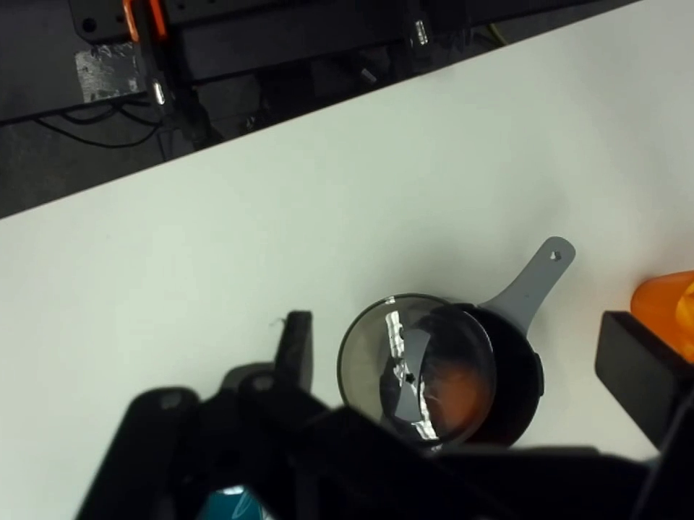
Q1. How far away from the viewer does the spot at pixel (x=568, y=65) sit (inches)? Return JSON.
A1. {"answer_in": 17.7}

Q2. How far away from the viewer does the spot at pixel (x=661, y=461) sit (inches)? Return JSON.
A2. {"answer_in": 3.3}

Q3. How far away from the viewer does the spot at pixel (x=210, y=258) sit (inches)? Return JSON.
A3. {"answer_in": 17.9}

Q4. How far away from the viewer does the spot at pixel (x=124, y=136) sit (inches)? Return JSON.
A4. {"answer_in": 50.4}

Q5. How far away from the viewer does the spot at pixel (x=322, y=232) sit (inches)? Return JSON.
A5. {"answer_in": 17.9}

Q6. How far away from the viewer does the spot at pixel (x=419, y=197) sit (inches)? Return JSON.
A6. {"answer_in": 17.9}

